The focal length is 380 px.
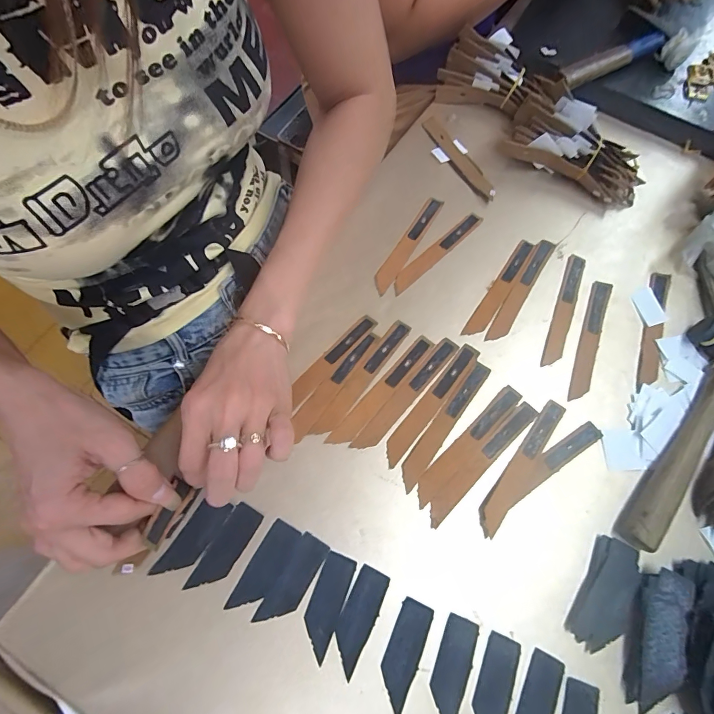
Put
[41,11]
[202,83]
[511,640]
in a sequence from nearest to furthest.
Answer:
1. [41,11]
2. [202,83]
3. [511,640]

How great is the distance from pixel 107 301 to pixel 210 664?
0.281 metres

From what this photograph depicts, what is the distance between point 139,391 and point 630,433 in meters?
0.449

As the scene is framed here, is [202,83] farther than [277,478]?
No

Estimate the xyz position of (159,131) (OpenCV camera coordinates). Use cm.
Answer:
(-11.0, -12.5, 21.3)

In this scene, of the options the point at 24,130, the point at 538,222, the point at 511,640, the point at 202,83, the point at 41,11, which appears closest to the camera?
the point at 41,11

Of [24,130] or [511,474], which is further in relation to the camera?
[511,474]

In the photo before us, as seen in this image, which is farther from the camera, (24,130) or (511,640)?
(511,640)

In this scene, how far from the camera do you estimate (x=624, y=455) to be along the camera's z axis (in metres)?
0.321

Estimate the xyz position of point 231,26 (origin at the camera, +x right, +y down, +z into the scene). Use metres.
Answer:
(-0.069, -0.182, 0.212)

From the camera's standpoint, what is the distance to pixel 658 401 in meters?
0.335

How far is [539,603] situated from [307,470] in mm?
196

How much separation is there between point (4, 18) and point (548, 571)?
430 millimetres

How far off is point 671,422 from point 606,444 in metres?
0.061

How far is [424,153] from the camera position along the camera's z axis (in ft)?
1.404

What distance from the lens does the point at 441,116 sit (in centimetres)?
43.5

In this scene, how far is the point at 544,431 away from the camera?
0.325m

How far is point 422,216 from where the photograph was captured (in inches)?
15.48

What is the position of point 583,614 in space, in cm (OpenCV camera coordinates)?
(16.4, 18.7, 28.0)

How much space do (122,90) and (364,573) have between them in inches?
12.99

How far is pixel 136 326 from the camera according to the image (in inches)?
14.07

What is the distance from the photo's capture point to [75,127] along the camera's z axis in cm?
18.9

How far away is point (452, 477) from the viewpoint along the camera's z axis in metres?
0.307
